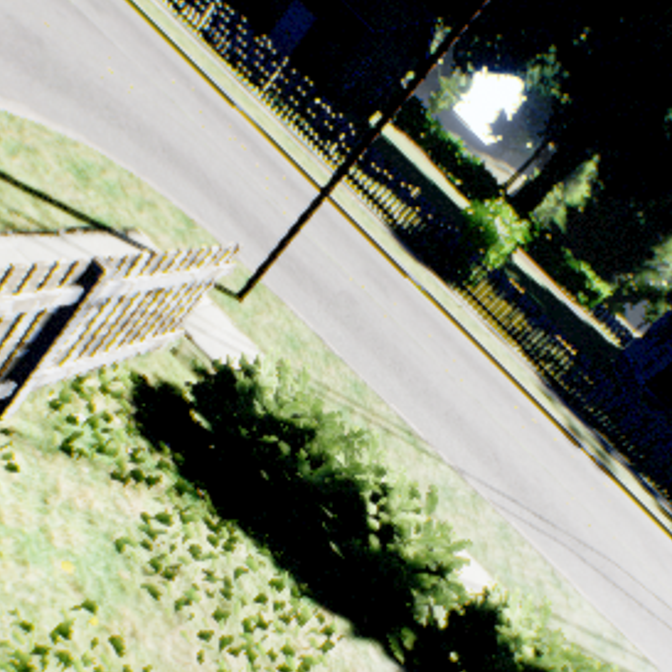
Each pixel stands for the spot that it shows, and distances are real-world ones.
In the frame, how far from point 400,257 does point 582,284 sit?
45799mm

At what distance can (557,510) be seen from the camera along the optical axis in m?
13.1

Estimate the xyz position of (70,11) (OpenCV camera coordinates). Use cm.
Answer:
(-476, -563, 1531)

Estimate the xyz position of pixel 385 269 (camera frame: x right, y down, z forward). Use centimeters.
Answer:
(112, -135, 1831)

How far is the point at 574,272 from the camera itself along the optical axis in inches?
2467

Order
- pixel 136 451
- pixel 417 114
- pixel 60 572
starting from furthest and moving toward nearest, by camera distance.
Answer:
pixel 417 114
pixel 136 451
pixel 60 572

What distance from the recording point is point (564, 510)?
13.5m

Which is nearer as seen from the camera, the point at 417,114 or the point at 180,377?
the point at 180,377

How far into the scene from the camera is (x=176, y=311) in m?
6.86

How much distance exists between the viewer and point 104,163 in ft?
33.0

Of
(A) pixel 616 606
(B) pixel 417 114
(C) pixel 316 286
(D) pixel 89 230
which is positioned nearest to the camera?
(D) pixel 89 230

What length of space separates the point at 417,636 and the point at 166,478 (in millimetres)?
2476

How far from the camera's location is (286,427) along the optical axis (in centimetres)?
647

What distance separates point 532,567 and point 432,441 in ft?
7.62

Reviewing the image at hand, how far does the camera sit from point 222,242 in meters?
11.0

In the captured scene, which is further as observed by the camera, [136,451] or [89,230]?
[89,230]

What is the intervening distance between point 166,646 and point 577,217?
71.3 metres

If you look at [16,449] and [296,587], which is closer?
[16,449]

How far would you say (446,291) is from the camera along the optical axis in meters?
21.5

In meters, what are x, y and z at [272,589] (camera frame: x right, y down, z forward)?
(-0.48, 1.92, 5.67)

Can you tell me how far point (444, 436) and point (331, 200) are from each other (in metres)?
9.28

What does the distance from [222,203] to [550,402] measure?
35.7 feet

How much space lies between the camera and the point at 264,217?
14.0 meters
